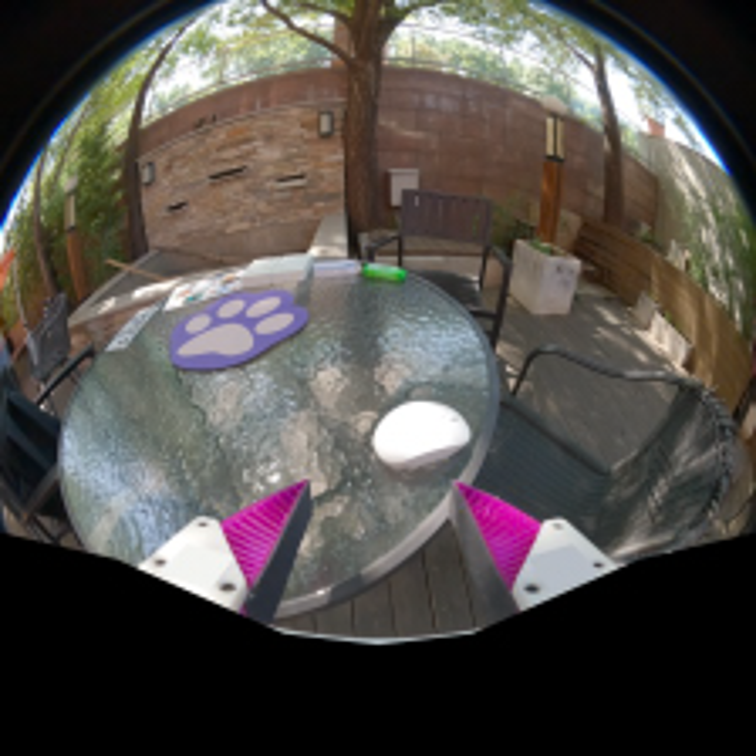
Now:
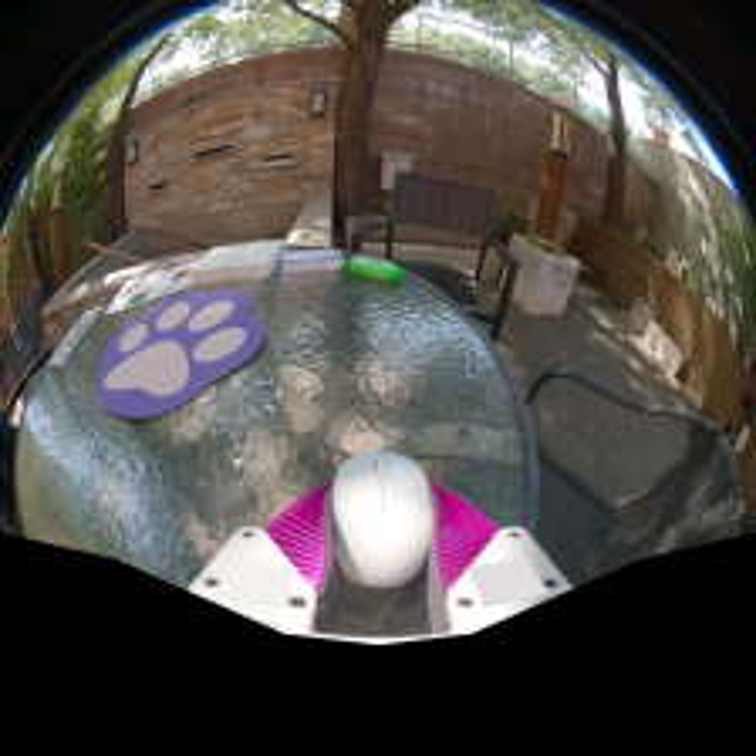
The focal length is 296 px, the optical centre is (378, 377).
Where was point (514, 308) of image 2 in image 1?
[520, 309]
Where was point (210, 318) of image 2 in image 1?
[264, 308]
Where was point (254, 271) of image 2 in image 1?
[293, 276]
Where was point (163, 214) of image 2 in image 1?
[183, 234]
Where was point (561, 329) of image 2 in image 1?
[568, 327]
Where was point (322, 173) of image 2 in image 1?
[334, 192]
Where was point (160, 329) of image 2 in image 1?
[222, 316]
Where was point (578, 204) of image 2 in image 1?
[581, 206]
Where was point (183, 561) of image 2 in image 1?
[253, 446]
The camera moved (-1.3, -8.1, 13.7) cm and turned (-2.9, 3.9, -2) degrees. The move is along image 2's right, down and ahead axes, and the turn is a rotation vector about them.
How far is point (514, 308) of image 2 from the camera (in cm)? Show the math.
In image 1: (520, 309)
Lens distortion: too large to triangulate
Depth by eye ≈ 204.7 cm
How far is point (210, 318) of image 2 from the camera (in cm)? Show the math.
In image 1: (264, 308)
Lens distortion: too large to triangulate
Depth by eye ≈ 35.2 cm
